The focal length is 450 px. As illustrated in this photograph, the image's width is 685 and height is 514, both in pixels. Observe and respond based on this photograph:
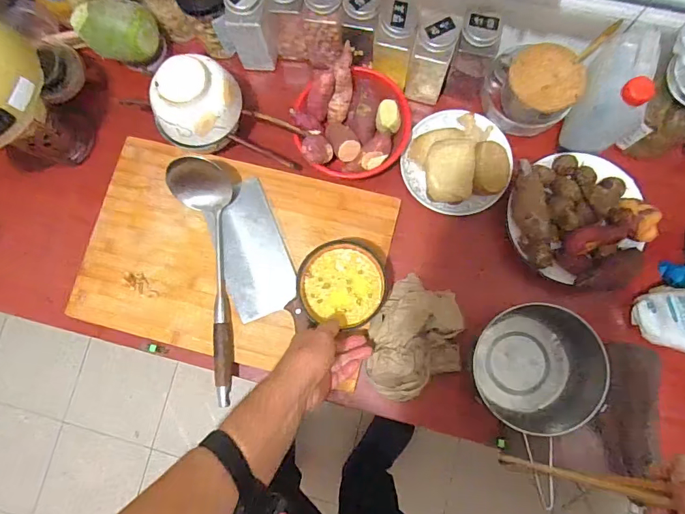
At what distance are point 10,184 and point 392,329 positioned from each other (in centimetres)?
68.1

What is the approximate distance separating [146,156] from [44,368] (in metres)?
1.104

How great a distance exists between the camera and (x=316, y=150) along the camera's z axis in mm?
643

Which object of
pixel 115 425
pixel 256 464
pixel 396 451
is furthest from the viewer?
pixel 115 425

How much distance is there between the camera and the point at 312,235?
689 mm

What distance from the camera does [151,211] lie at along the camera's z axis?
727 mm

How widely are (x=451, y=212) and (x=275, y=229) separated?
278mm

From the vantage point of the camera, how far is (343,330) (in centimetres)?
62.4

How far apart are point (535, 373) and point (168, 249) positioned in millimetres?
590

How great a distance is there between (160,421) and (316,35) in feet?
4.137

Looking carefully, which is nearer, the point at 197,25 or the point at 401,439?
the point at 197,25

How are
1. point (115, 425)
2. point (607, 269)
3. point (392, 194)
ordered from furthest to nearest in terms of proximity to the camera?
point (115, 425) > point (392, 194) > point (607, 269)

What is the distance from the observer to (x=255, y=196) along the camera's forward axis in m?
0.698

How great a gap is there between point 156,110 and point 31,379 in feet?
4.219

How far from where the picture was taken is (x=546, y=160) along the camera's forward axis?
2.267 ft

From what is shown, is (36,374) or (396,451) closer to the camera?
(396,451)

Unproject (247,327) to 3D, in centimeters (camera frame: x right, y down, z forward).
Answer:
(-14.3, 10.5, 67.0)

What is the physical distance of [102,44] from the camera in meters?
0.686

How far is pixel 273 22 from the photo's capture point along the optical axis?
28.34 inches

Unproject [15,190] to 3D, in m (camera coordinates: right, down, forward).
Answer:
(-0.553, -0.112, 0.756)

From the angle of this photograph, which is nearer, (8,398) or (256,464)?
(256,464)

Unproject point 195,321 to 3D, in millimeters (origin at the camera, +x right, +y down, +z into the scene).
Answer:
(-223, 98, 675)

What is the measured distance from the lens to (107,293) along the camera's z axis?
692 millimetres
